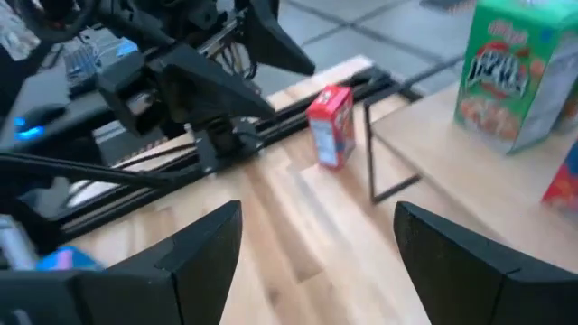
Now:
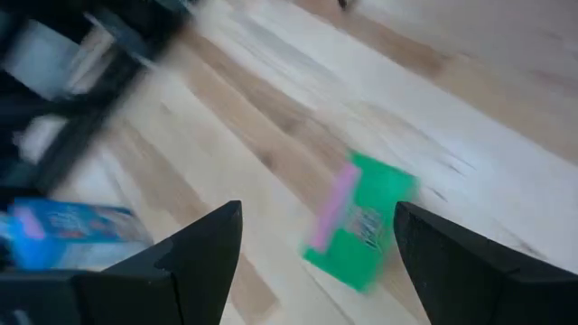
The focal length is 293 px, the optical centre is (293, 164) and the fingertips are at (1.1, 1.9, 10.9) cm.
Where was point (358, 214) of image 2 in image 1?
out of view
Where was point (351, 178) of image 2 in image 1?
out of view
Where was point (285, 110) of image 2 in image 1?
[302, 259]
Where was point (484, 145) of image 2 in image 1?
out of view
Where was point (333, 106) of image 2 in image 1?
[342, 274]
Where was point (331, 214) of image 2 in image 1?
out of view
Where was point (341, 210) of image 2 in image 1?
out of view
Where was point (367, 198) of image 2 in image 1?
out of view
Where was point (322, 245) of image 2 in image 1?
out of view
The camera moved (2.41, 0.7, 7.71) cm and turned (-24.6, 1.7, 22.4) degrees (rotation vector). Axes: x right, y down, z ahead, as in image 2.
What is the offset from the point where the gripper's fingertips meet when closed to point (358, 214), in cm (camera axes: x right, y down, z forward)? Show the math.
Same point in image 1: out of view, so can't triangulate
Estimated depth ≈ 16.7 cm
Right of the camera = (x - centre x) × depth / focal length = (358 - 293) × 16.7 / 293 = 3.7 cm
Down from the camera = (y - centre y) × depth / focal length = (214 - 164) × 16.7 / 293 = 2.8 cm
Offset = (right, down, depth) - fingertips = (3.7, 2.8, 16.7) - (1.1, 1.9, 10.9) = (2.6, 0.9, 5.8) cm
Between the fingers? no
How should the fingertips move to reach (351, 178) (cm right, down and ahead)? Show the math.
Same point in image 1: out of view, so can't triangulate
Estimated depth ≈ 17.2 cm
Right of the camera = (x - centre x) × depth / focal length = (351 - 293) × 17.2 / 293 = 3.4 cm
Down from the camera = (y - centre y) × depth / focal length = (178 - 164) × 17.2 / 293 = 0.8 cm
Offset = (right, down, depth) - fingertips = (3.4, 0.8, 17.2) - (1.1, 1.9, 10.9) = (2.3, -1.1, 6.3) cm
Between the fingers? no
